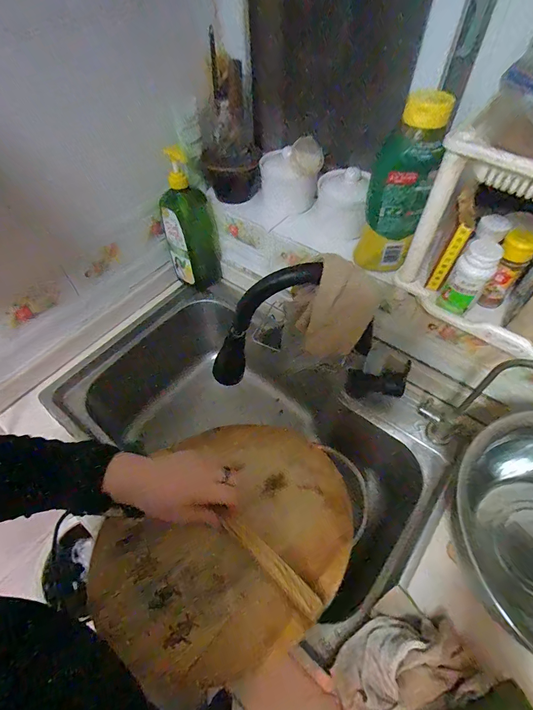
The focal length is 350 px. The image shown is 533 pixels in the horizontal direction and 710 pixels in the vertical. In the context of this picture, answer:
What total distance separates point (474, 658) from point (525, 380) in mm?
367

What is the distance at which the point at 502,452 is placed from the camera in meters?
0.49

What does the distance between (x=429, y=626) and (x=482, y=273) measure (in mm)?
452

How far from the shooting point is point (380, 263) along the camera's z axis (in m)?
0.56

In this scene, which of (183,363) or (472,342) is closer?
(472,342)

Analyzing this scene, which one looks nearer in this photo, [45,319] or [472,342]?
[472,342]

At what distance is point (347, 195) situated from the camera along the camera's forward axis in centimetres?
60.7

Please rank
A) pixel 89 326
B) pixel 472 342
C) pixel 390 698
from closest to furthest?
pixel 390 698, pixel 472 342, pixel 89 326

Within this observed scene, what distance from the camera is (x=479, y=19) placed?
42.6 cm

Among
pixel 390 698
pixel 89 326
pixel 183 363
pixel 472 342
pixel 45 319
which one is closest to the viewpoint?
pixel 390 698

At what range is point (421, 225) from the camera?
44.6 centimetres

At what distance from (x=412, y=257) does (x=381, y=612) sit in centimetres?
47.2

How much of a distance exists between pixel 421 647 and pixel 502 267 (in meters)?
0.48

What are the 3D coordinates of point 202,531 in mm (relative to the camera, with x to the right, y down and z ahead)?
(-77, 213, 421)

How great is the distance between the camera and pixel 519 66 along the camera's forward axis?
13.96 inches

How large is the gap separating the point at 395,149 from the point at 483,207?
149mm

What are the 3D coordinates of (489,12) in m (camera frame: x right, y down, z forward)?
(0.268, -0.412, 0.420)

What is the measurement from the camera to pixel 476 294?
0.48m

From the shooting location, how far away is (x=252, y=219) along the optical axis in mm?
700

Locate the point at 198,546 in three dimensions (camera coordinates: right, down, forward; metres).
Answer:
(-0.080, 0.225, 0.411)

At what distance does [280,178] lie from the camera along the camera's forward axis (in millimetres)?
648

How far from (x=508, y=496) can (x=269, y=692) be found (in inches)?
15.85

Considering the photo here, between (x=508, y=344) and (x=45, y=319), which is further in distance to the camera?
(x=45, y=319)
